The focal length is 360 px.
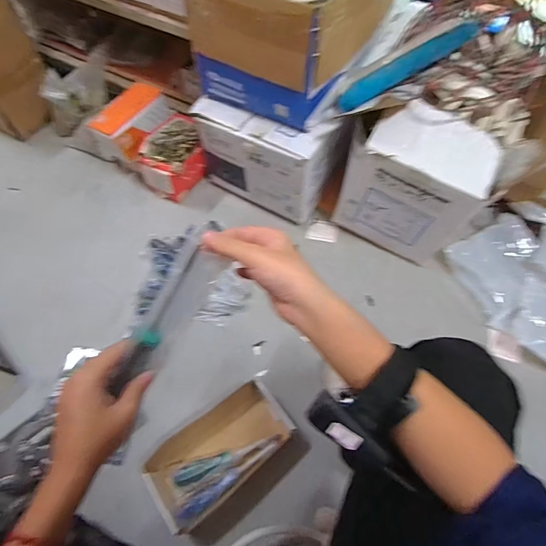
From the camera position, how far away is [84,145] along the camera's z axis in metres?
1.000

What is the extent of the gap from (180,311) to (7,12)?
110.7 centimetres

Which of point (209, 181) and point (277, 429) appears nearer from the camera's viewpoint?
point (277, 429)

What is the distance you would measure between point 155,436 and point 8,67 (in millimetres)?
1064

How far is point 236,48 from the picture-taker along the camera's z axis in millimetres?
683

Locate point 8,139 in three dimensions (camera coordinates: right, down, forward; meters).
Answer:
(-0.880, -0.442, 1.179)

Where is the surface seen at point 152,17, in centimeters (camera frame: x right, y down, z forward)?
(-25.9, -54.9, 76.8)

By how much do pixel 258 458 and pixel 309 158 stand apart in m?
0.589

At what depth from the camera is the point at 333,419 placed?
0.291 meters

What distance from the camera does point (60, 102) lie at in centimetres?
103.0

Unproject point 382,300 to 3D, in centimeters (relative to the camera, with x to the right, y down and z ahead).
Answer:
(25.4, 6.3, 83.2)

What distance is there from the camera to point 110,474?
0.636 metres

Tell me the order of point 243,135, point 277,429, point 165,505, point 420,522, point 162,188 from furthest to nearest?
1. point 162,188
2. point 243,135
3. point 277,429
4. point 165,505
5. point 420,522

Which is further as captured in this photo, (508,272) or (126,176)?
(126,176)

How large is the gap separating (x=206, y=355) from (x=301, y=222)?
0.403 meters

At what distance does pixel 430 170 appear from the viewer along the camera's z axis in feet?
2.229

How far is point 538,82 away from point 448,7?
24.6cm

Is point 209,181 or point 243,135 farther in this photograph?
point 209,181

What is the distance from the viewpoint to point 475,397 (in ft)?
1.332

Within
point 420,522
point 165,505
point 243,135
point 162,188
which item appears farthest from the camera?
point 162,188

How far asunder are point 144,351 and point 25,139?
115.4 centimetres

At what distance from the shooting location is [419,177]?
0.671 meters

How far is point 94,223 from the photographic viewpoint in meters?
1.086
